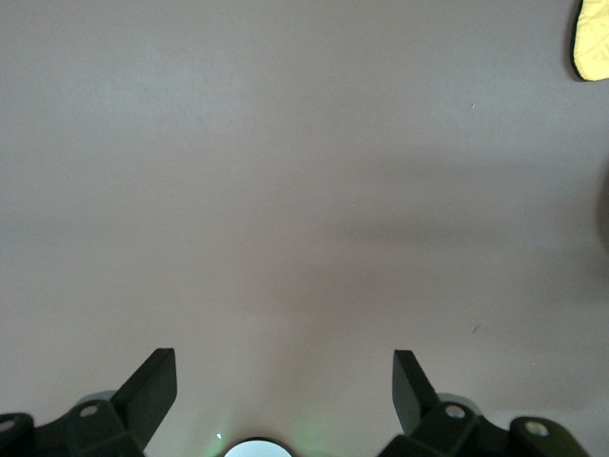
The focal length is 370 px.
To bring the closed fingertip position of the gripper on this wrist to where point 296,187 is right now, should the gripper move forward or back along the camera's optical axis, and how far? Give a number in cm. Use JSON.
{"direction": "forward", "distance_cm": 40.5}

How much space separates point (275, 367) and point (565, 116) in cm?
62.2

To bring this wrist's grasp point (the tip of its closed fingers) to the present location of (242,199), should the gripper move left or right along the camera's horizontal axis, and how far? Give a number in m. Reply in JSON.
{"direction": "left", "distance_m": 0.091}

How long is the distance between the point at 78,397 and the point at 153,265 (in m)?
0.308

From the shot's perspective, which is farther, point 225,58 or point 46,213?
point 46,213

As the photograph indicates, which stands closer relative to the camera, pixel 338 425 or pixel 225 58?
pixel 225 58

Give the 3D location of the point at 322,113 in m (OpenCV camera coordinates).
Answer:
(0.021, -0.174, 0.541)

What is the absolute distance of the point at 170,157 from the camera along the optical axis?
554 millimetres

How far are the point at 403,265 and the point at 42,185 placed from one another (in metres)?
0.583

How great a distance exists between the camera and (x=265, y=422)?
27.36 inches

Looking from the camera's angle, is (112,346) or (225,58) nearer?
(225,58)

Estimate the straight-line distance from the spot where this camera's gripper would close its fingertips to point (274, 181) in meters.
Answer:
0.428

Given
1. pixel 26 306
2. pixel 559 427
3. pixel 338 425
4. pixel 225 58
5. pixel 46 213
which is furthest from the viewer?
pixel 338 425

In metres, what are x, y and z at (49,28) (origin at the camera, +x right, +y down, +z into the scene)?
(-0.353, -0.280, 0.502)

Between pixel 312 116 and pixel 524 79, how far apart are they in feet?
1.038

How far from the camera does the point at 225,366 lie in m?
0.658

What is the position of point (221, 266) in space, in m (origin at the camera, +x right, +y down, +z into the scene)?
(-0.141, 0.055, 0.604)

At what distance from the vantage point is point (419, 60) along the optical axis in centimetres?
52.5

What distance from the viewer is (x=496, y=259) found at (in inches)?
24.20

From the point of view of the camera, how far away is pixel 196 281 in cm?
61.1

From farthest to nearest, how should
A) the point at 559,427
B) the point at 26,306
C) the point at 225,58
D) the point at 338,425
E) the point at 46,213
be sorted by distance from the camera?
1. the point at 338,425
2. the point at 26,306
3. the point at 46,213
4. the point at 225,58
5. the point at 559,427

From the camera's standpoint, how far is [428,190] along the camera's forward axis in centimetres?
57.8

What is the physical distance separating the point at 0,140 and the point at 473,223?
735 millimetres

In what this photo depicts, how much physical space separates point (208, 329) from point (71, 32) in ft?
1.602

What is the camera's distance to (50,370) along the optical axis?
652 millimetres

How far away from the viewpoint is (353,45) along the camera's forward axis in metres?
0.518

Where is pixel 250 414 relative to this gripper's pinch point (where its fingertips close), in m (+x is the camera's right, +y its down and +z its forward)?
(-0.096, 0.280, 0.525)
